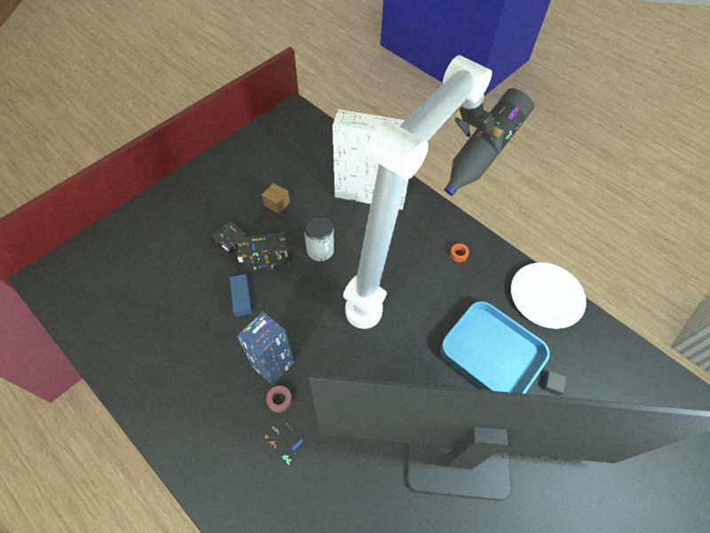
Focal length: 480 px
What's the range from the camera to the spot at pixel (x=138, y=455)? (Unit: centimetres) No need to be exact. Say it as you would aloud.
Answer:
one hundred eighty-eight centimetres
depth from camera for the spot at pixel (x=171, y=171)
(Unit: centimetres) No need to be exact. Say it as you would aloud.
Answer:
one hundred forty-seven centimetres
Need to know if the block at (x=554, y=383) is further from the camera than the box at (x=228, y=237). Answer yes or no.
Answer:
no
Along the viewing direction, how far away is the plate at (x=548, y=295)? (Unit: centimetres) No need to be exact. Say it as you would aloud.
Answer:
one hundred twenty-seven centimetres
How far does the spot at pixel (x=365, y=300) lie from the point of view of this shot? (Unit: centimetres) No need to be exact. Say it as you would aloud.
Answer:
one hundred twelve centimetres
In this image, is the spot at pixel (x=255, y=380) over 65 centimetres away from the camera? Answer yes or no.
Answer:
yes
